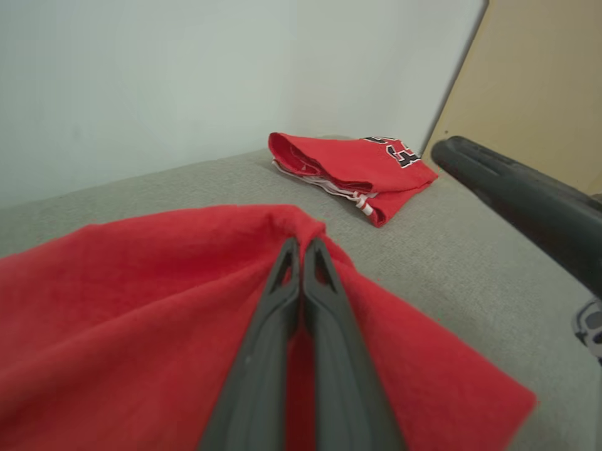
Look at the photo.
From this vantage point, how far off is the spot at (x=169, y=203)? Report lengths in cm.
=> ~30.5 cm
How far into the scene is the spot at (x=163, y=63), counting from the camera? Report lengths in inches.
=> ~17.0 in
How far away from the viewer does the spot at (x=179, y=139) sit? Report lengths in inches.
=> ~20.4 in
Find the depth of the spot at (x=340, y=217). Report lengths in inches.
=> ~14.1 in
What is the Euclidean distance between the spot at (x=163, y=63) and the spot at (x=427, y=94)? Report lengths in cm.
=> ~102.2 cm
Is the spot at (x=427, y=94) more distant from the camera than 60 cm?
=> Yep
